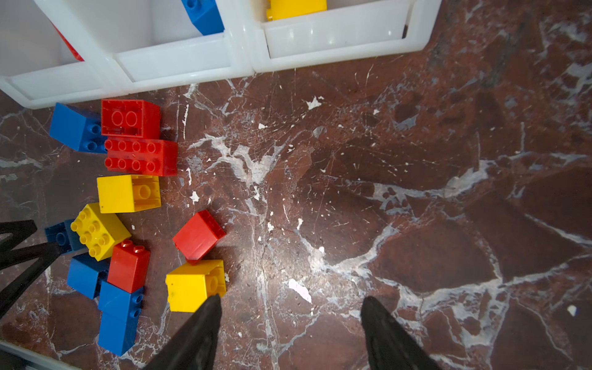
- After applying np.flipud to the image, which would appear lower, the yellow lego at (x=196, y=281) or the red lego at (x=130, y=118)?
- the red lego
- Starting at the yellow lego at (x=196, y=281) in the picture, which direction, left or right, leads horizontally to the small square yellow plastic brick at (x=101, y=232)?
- left
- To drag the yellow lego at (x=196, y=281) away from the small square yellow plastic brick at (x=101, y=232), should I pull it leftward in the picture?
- no
